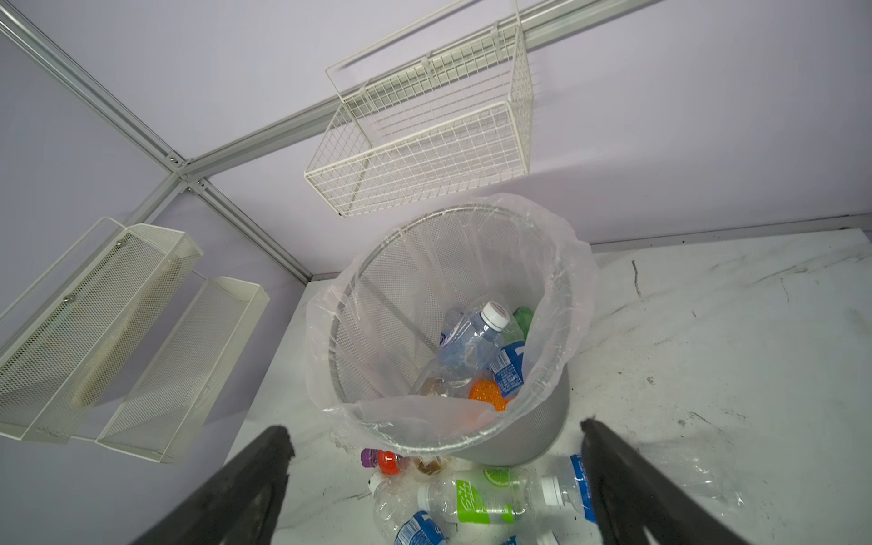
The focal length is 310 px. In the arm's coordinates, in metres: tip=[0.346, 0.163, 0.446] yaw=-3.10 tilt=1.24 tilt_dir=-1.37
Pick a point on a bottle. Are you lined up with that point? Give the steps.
Bottle: at (479, 496)
Where the gripper would land if lowered straight down: (576, 530)
Offset right in the picture ≈ -0.103 m
Offset up in the picture ≈ 0.033 m
Picture right, in the arm's axes = (cos(yaw), sin(yaw)) = (cos(-3.10), sin(-3.10)) = (-0.999, -0.042)
Picture up, in the arm's axes = (-sin(yaw), cos(yaw)) = (0.042, -0.999)
Move = offset right × picture right + offset up × picture up = -0.103 × (-0.999, -0.042) + 0.033 × (0.042, -0.999) = (0.104, -0.029) m
New position = tip + move = (0.346, 0.163) + (0.104, -0.029) = (0.450, 0.134) m
Distance to move = √(0.104² + (-0.029)²) = 0.108 m
Lined up (within 0.02 m)? 0.108 ≥ 0.02, so no
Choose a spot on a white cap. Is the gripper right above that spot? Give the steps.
White cap: at (495, 314)
Where the gripper would land if lowered straight down: (576, 530)
Offset right in the picture ≈ -0.015 m
Offset up in the picture ≈ 0.180 m
Picture right, in the arm's axes = (cos(yaw), sin(yaw)) = (cos(-3.10), sin(-3.10)) = (-0.999, -0.042)
Picture up, in the arm's axes = (-sin(yaw), cos(yaw)) = (0.042, -0.999)
Move = offset right × picture right + offset up × picture up = -0.015 × (-0.999, -0.042) + 0.180 × (0.042, -0.999) = (0.023, -0.179) m
New position = tip + move = (0.346, 0.163) + (0.023, -0.179) = (0.369, -0.016) m
Distance to move = √(0.023² + (-0.179)²) = 0.180 m
Lined up (within 0.02 m)? 0.180 ≥ 0.02, so no
